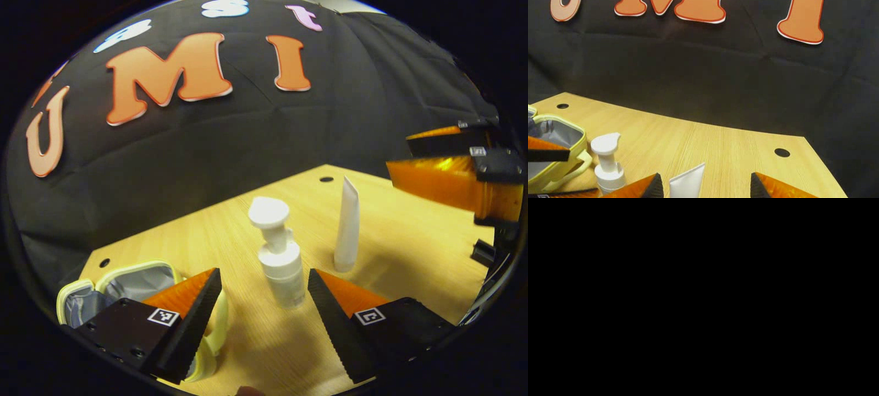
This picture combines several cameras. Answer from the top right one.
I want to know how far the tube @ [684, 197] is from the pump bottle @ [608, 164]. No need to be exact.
11cm

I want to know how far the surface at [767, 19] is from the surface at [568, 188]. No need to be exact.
68cm

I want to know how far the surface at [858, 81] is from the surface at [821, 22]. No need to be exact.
28cm

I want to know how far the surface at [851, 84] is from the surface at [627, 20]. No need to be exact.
79cm

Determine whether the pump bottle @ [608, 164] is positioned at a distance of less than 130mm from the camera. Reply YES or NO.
NO

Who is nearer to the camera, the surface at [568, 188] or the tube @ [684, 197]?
The tube @ [684, 197]

